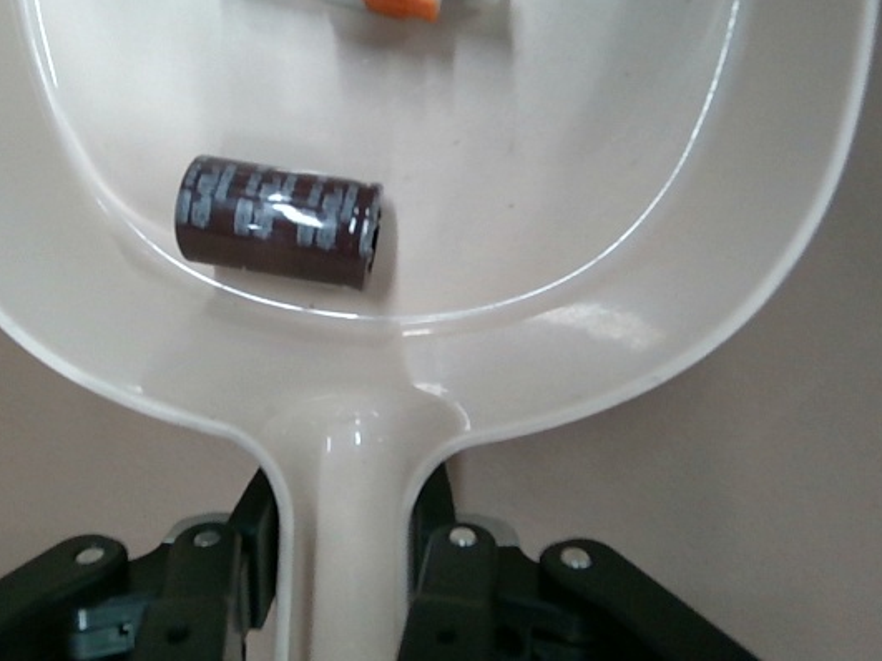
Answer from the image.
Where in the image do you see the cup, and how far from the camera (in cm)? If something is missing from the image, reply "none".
none
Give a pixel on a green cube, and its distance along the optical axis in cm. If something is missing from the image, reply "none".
none
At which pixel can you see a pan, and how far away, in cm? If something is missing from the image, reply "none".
column 553, row 163, 19.7 cm
